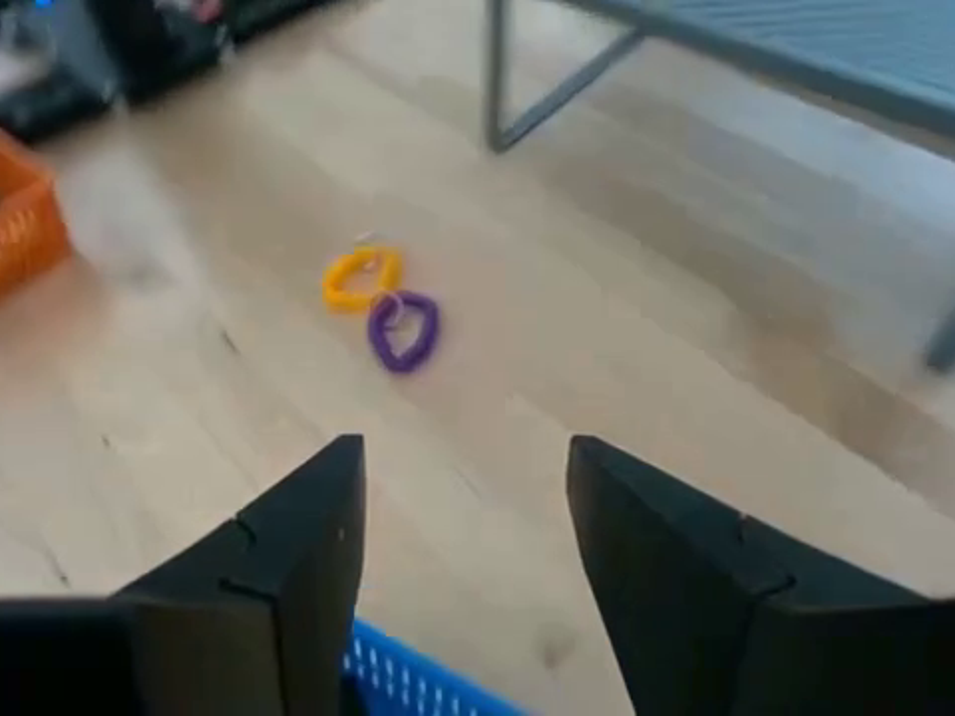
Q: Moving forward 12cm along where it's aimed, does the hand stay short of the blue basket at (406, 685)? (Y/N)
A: N.
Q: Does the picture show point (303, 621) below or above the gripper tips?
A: Below.
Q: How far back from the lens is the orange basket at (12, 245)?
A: Approximately 41.3cm.
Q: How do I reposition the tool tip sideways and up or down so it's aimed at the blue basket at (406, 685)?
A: 1.4cm to the left, then 14.3cm down.
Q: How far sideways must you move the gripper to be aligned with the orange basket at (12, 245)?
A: 27.0cm to the left.
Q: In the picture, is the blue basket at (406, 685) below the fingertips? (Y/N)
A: Y.
